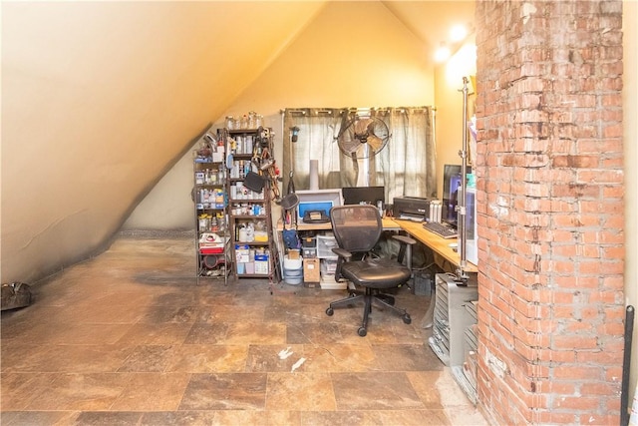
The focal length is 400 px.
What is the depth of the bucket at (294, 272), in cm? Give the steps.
Endpoints: (292, 258), (292, 285)
Real size ≈ 30.9 cm
Apparent size = 285 - 258 = 27 px
Depth = focal length · real size / apparent size = 400 · 30.9 / 27 = 457.8 cm
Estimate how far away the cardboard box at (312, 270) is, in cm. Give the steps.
Endpoints: (311, 258), (311, 283)
Real size ≈ 28.4 cm
Apparent size = 283 - 258 = 25 px
Depth = focal length · real size / apparent size = 400 · 28.4 / 25 = 454.4 cm
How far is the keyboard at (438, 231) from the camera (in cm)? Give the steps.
Endpoints: (425, 222), (456, 237)
Real size ≈ 31.4 cm
Apparent size = √((456 - 425)² + (237 - 222)²) = 34 px
Depth = focal length · real size / apparent size = 400 · 31.4 / 34 = 369.4 cm
